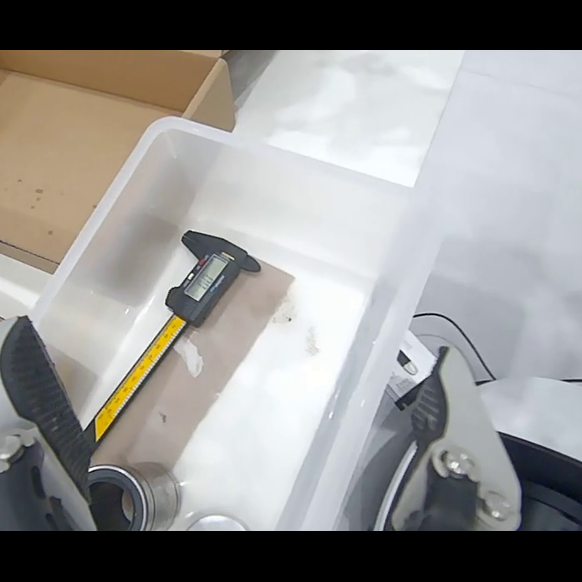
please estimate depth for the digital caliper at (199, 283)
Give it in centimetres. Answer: 31.2 centimetres
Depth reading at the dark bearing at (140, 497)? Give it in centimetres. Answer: 19.6 centimetres
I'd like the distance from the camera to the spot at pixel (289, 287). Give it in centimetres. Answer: 32.9 centimetres
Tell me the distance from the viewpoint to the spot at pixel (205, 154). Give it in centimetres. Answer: 28.4 centimetres
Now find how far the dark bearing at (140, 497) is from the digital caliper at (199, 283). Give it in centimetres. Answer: 16.3 centimetres
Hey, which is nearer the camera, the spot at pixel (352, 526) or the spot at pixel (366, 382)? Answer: The spot at pixel (366, 382)
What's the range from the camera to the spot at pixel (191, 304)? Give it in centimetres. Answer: 30.3 centimetres
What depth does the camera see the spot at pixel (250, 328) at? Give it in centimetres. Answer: 31.3 centimetres
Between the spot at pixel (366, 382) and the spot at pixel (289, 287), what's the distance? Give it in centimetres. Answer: 14.3 centimetres
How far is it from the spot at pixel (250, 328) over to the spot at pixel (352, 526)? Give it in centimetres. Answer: 15.8 centimetres
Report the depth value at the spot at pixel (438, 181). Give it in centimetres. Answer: 128.9 centimetres
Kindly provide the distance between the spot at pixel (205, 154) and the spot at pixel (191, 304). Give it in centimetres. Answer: 10.7 centimetres
